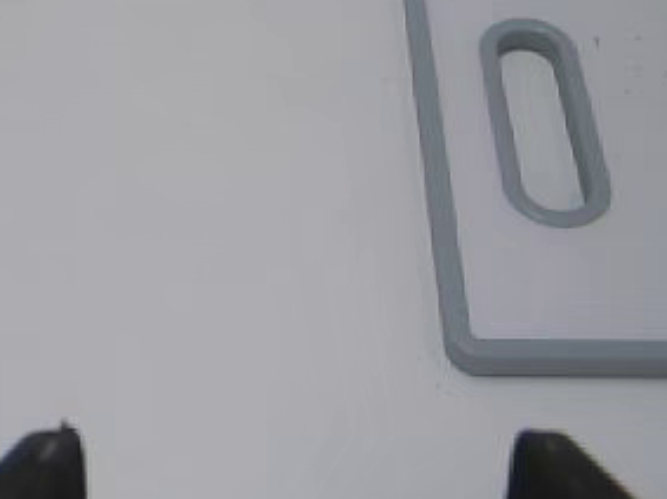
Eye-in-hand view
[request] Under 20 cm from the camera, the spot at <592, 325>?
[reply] no
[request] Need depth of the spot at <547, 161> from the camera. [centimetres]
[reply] around 45.0 cm
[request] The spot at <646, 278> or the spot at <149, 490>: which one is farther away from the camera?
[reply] the spot at <646, 278>
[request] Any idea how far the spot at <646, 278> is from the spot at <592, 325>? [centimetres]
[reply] around 3.0 cm
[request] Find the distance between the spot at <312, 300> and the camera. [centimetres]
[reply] around 40.5 cm
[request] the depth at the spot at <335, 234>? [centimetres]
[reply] around 42.5 cm
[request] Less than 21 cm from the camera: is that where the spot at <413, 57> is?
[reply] no
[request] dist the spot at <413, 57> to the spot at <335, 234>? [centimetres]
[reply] around 10.0 cm
